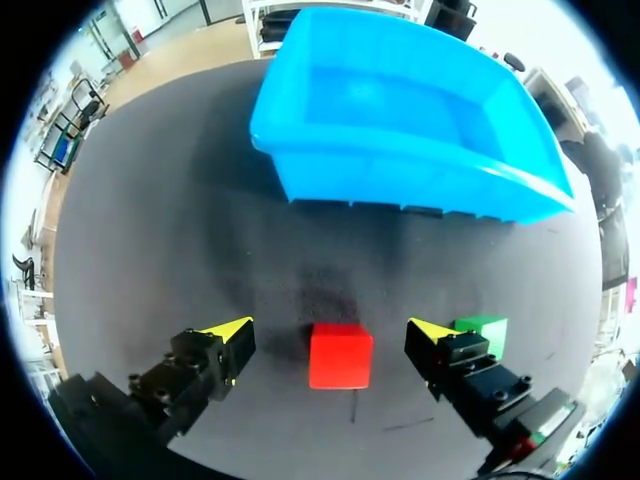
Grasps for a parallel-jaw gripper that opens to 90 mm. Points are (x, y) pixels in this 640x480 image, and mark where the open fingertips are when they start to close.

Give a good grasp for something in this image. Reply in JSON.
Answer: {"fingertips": [[290, 348], [380, 348]]}

